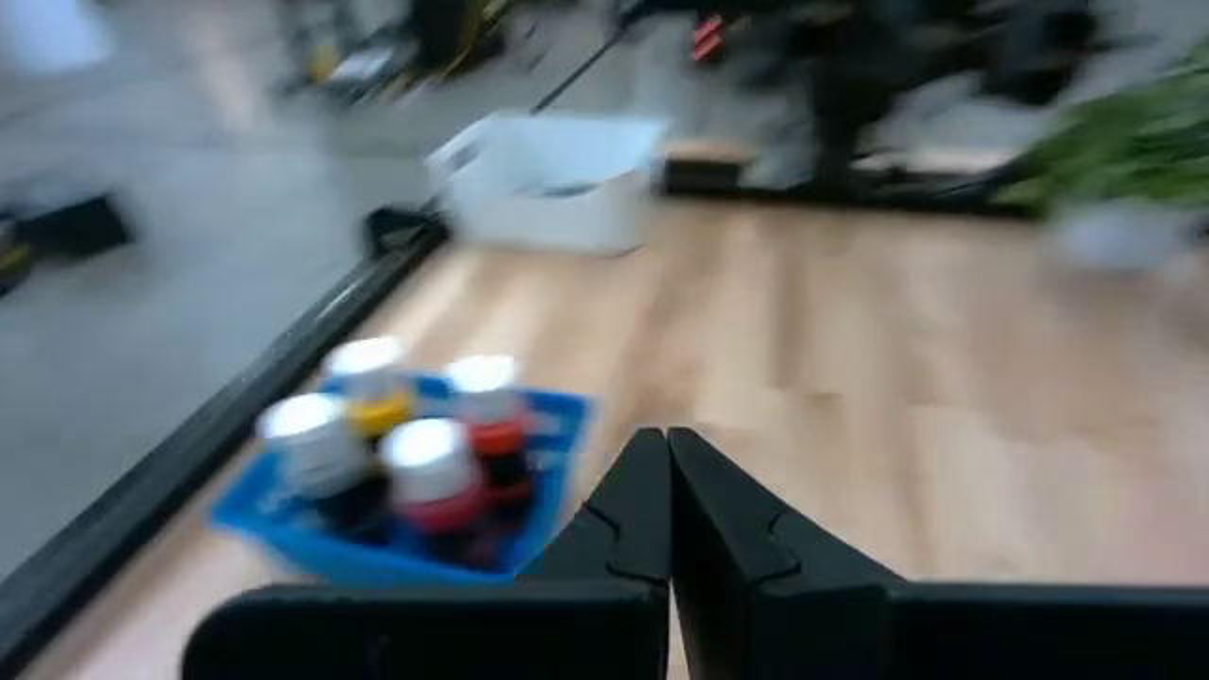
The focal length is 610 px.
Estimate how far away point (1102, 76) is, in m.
0.436
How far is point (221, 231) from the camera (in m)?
2.634
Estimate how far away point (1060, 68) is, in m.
0.363
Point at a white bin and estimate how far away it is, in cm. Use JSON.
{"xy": [543, 176], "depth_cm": 67.0}
